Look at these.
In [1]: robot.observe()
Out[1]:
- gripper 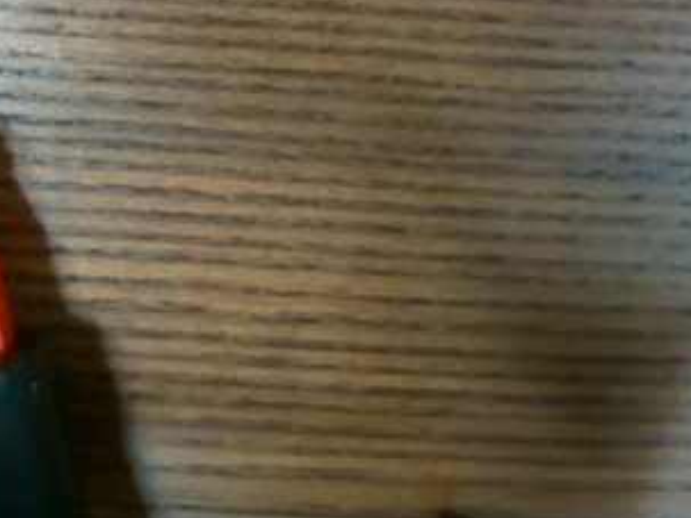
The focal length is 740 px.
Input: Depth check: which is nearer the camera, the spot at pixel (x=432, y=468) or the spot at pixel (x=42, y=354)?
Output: the spot at pixel (x=42, y=354)
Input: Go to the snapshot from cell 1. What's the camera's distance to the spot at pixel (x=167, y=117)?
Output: 0.080 meters
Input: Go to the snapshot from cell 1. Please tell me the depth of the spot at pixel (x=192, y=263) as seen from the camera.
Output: 0.085 meters
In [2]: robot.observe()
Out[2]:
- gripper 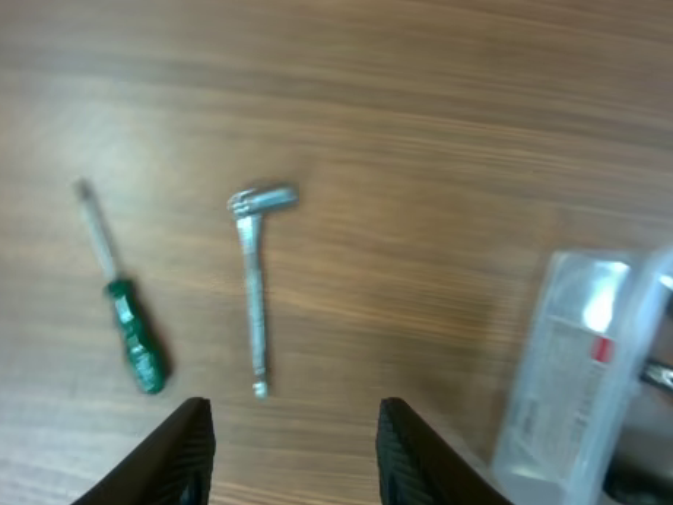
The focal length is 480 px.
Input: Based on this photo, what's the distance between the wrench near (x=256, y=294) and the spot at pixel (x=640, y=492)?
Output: 0.300 meters
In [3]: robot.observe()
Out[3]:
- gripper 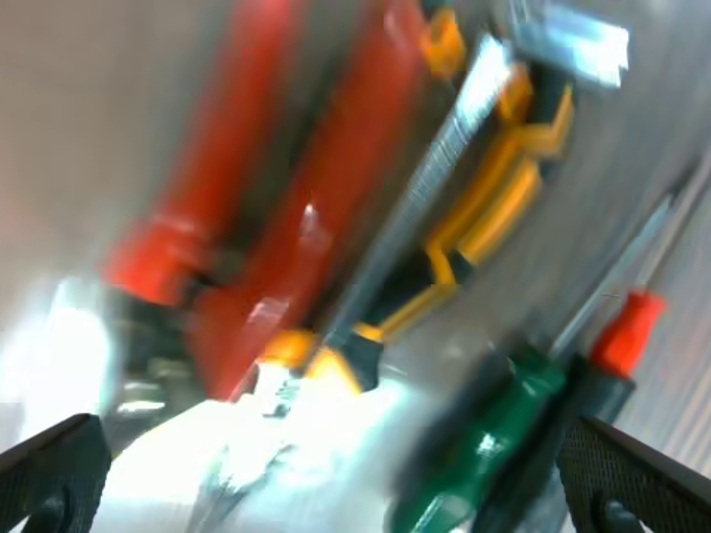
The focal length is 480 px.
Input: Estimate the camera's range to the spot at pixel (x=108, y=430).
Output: 0.145 meters
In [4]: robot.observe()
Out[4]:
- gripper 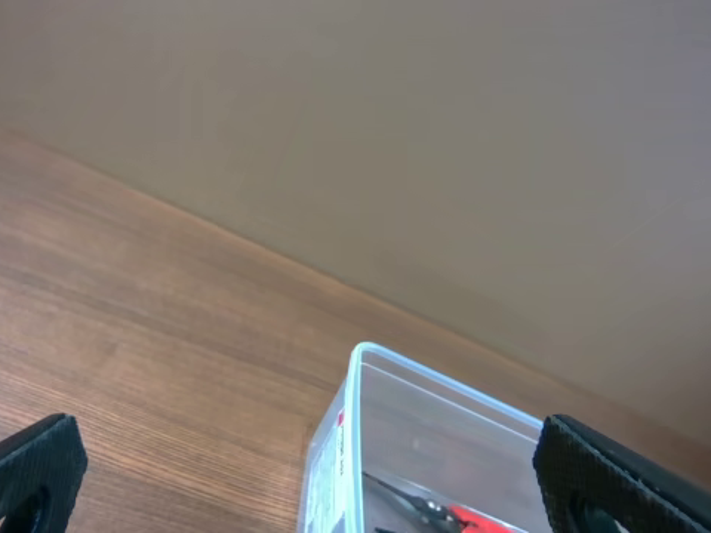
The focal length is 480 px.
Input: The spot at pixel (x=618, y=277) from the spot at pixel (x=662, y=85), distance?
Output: 0.246 meters
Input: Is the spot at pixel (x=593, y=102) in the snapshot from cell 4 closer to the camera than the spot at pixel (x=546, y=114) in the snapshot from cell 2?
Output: no
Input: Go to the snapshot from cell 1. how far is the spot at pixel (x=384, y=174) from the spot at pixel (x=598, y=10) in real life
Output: 0.028 meters
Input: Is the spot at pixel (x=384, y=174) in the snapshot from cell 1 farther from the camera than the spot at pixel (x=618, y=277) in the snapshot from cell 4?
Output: no
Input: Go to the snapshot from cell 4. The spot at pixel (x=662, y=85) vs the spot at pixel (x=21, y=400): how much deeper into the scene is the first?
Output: 0.292 meters
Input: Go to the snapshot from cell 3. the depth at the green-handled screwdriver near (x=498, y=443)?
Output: 0.142 meters
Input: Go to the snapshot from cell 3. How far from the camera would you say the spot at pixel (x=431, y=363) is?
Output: 0.149 meters
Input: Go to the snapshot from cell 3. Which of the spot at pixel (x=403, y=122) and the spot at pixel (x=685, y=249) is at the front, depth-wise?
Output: the spot at pixel (x=403, y=122)
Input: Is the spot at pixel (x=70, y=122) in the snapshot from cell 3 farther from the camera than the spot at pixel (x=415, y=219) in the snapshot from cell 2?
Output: no
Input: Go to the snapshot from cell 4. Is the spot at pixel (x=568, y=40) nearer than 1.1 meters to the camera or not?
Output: yes
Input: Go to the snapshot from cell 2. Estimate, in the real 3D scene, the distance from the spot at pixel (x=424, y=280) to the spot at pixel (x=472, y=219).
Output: 0.050 meters
